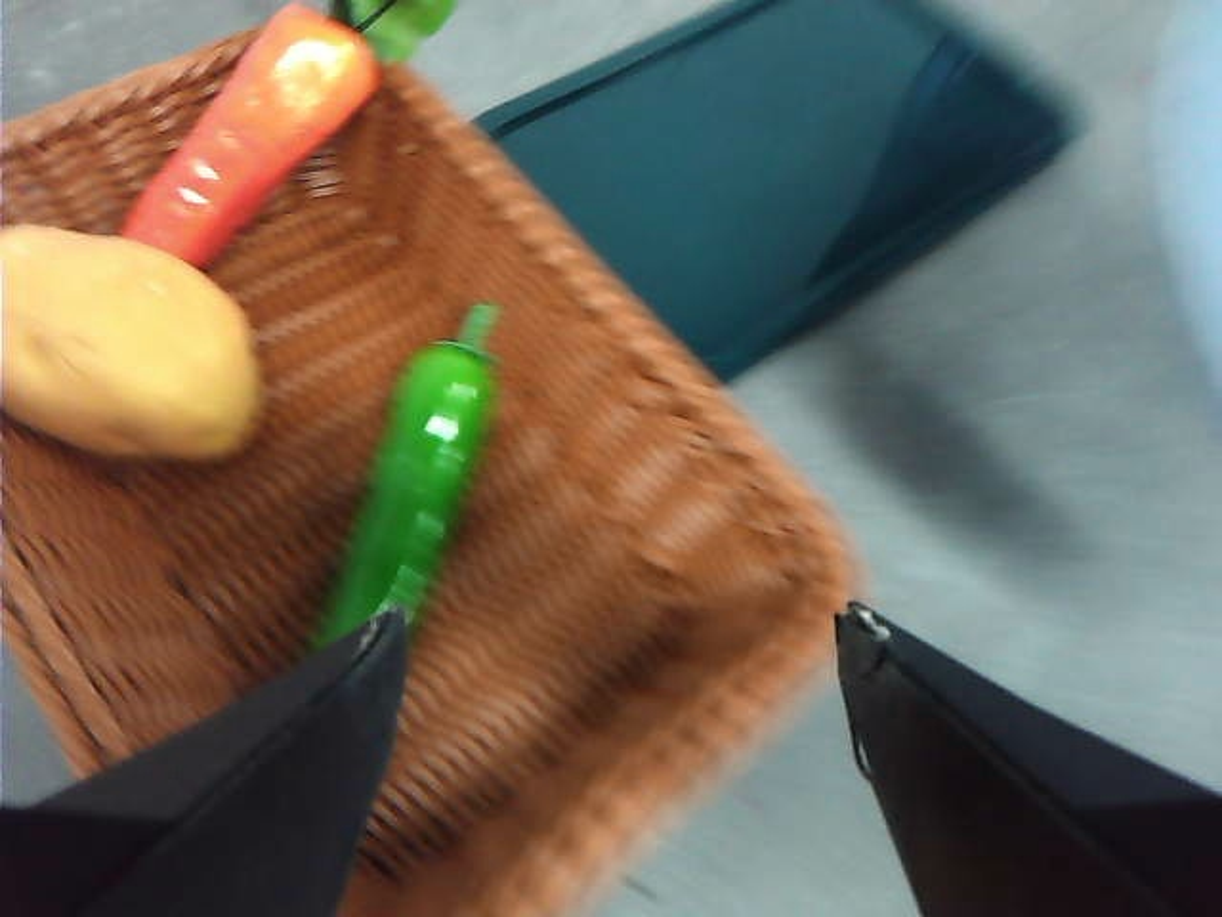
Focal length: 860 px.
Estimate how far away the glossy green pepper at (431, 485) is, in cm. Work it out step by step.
Physical size ≈ 3.1 cm
Edges: (372, 466), (465, 496)
Size in pixels = √((465 - 372)² + (496 - 466)²) = 98 px
Depth = focal length · physical size / size in pixels = 860 · 3.1 / 98 = 27.2 cm
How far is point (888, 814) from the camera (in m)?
0.116
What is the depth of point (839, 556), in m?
0.261
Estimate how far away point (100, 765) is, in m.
0.212
